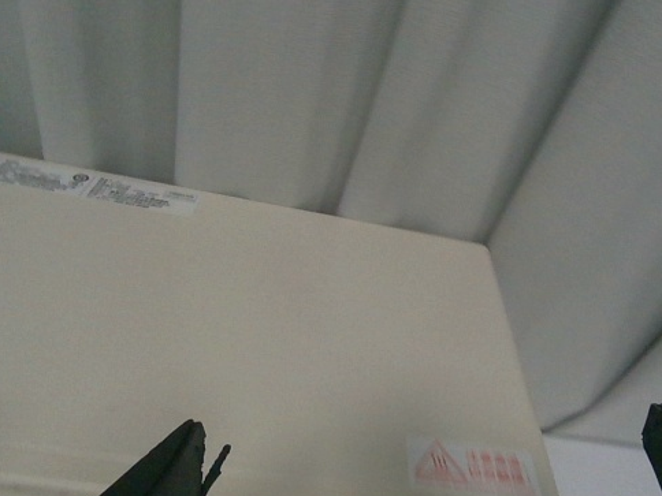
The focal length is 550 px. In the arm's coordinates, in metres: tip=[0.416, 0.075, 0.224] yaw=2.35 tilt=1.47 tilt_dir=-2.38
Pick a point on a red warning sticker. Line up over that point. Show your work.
Red warning sticker: at (475, 465)
Where the gripper would land: below the picture
Offset right in the picture ~ 0.062 m
Offset up in the picture ~ 0.073 m
Picture right, in the arm's axes = (cos(yaw), sin(yaw)) = (cos(2.35), sin(2.35)) = (-0.703, 0.711)
Picture up, in the arm's axes = (-sin(yaw), cos(yaw)) = (-0.711, -0.703)
Move = offset right * picture right + offset up * picture up = 0.062 * (-0.703, 0.711) + 0.073 * (-0.711, -0.703) = (-0.095, -0.007) m
Target = tip + move = (0.416, 0.075) + (-0.095, -0.007) = (0.321, 0.068) m
Length of the move = sqrt((-0.095)**2 + (-0.007)**2) = 0.095 m
Lined up already (within 0.02 m)? 0.095 >= 0.02, so no
